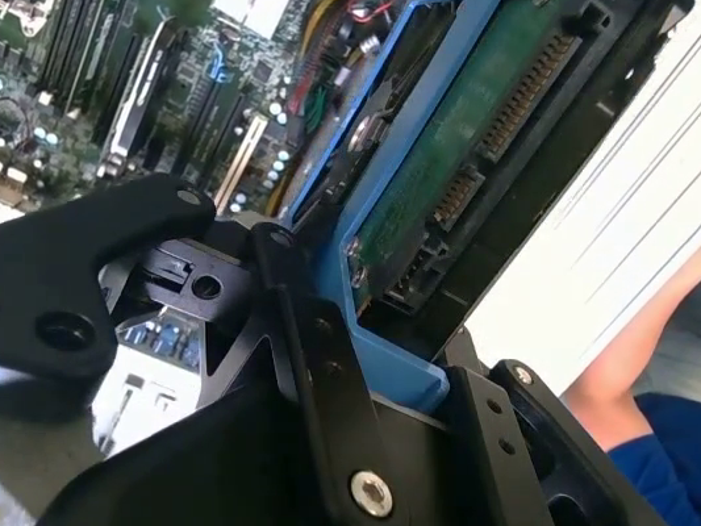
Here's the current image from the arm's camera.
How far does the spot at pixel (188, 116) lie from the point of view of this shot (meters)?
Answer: 0.397
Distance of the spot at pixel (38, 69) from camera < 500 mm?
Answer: yes
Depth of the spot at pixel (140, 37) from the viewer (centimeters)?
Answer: 36.6
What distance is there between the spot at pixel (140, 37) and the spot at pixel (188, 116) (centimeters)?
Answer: 6.3
